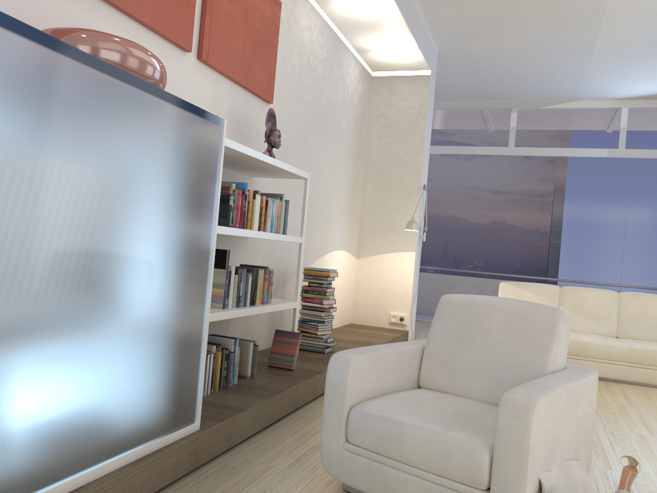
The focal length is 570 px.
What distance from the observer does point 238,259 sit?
164 inches

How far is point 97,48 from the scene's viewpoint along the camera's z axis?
6.61 feet

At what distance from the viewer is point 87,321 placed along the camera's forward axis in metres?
1.85

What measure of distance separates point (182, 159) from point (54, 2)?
37.2 inches

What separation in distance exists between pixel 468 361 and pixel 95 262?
1701mm

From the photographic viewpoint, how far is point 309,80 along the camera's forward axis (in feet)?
16.8

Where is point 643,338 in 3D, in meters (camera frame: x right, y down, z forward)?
(3.22, 0.94, 5.81)

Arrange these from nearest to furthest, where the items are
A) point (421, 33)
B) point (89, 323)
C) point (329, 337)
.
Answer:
point (89, 323)
point (329, 337)
point (421, 33)

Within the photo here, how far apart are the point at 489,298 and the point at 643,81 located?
624 centimetres

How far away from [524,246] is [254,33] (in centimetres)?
1239

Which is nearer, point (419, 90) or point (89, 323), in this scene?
point (89, 323)

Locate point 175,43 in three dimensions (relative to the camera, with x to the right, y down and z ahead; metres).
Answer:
(-0.87, -1.15, 3.24)

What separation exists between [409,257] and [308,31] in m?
2.86

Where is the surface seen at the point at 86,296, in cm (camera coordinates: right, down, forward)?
(-78, 16, 184)

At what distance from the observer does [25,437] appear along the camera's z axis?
65.3 inches

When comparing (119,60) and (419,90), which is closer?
(119,60)

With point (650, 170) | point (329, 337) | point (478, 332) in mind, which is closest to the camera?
point (478, 332)

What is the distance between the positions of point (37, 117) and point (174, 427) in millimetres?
1362

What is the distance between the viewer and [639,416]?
4.16 metres

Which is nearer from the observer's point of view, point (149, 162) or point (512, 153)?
point (149, 162)

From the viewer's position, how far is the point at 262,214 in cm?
360

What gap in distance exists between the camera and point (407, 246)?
22.0 ft

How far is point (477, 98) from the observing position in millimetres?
8868
